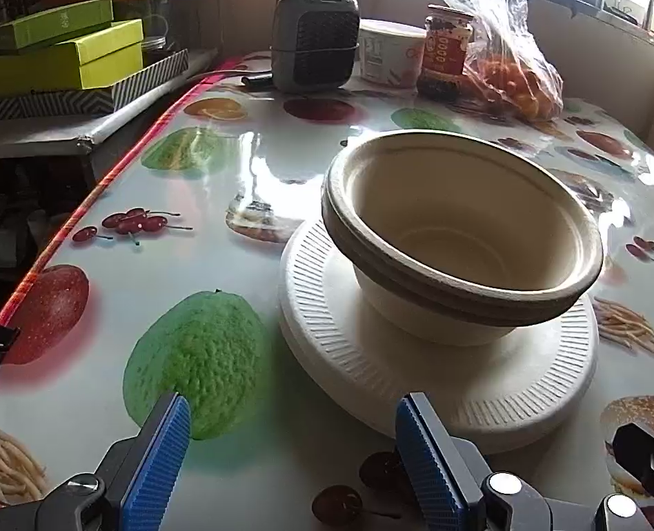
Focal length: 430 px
1. Which one is deeper in the image, the point at (134, 247) or the point at (473, 345)?
That would be the point at (134, 247).
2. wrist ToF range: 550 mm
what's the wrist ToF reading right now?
The wrist ToF reads 550 mm.
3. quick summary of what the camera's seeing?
A gripper's blue-padded fingers are in front of stacked off-white bowls sitting on white plates, with a jar, a tub, a clear bag and a dark grey device behind them.
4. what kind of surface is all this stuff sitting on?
A table with a glossy food-print cover.
5. Tell me: the white tub at (392, 51) or the point at (285, 9), which is nearer the camera?
The point at (285, 9) is nearer the lens.
6. i need the depth for the red-labelled jar at (446, 54)
Measure in metres.
0.509 meters from the camera.
7. Let me check the distance from the red-labelled jar at (446, 54) to the point at (316, 34). Measure in metres.
They're about 0.181 meters apart.
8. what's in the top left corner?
Green and yellow-green boxes
